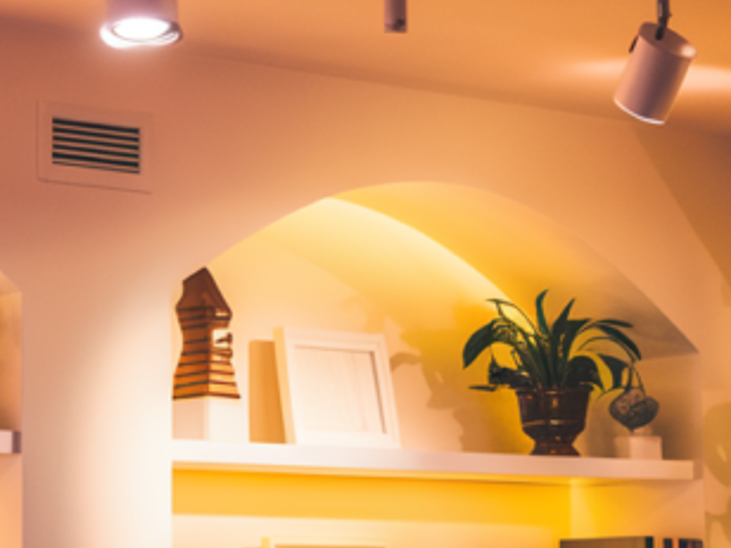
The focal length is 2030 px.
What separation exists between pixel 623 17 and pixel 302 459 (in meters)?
1.13

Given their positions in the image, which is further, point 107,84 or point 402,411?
point 402,411

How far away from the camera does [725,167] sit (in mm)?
5091

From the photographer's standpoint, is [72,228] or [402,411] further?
[402,411]

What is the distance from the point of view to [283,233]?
15.8 feet

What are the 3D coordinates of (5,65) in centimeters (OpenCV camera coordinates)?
(-69, -40, 389)

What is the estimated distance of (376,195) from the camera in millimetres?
4714

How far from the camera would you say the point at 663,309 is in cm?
488

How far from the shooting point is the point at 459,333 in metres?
5.06

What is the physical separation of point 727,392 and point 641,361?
0.24 meters

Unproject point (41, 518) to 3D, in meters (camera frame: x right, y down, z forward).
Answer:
(-0.62, 0.47, 3.82)

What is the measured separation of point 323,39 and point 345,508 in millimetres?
1252

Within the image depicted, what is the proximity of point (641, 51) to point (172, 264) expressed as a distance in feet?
3.47

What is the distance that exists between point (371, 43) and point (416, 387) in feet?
3.63

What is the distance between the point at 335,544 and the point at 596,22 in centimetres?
142

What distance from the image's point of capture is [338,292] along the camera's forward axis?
15.9ft

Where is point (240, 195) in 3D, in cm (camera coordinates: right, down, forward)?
(-26, -16, 419)

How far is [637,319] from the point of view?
4986 mm

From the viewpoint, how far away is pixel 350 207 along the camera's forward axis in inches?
192

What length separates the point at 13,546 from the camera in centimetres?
380
